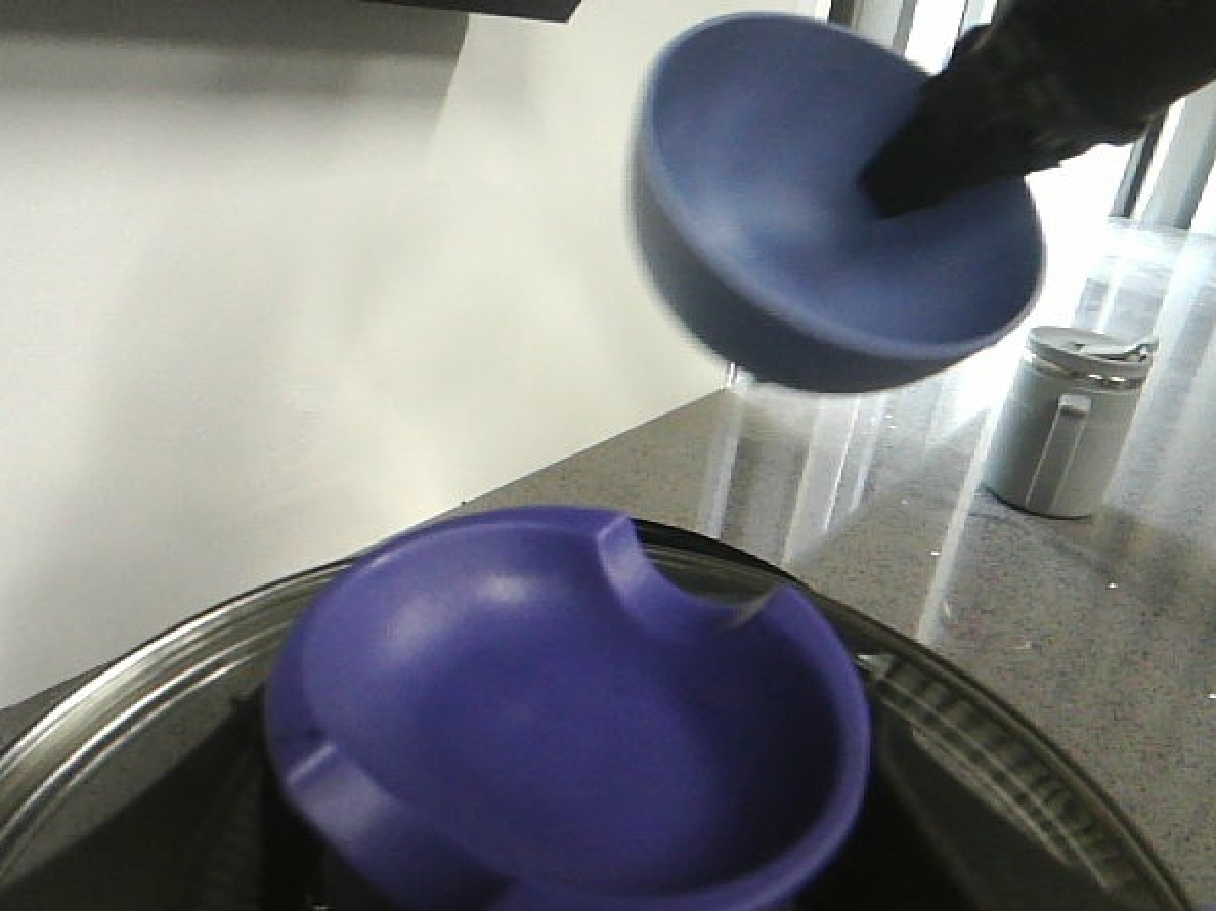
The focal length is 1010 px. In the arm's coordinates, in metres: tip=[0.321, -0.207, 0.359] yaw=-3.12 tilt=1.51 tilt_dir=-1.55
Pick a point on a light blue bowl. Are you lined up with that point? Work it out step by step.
Light blue bowl: pixel (772, 254)
Spot straight below the gripper: (562, 737)
Gap right in the image ≈ 0.084 m
Gap up in the image ≈ 0.294 m
Image right, in the arm's axes = (cos(yaw), sin(yaw)) = (cos(-3.12), sin(-3.12)) = (-1.000, -0.022)
Image up, in the arm's axes = (-sin(yaw), cos(yaw)) = (0.022, -1.000)
Move = gap right × image right + gap up × image up = 0.084 × (-1.000, -0.022) + 0.294 × (0.022, -1.000) = (-0.078, -0.296) m
Goal = tip + move = (0.321, -0.207) + (-0.078, -0.296) = (0.243, -0.503) m
Distance to move = √((-0.078)² + (-0.296)²) = 0.306 m
Lined up (within 0.02 m)? 0.306 ≥ 0.02, so no
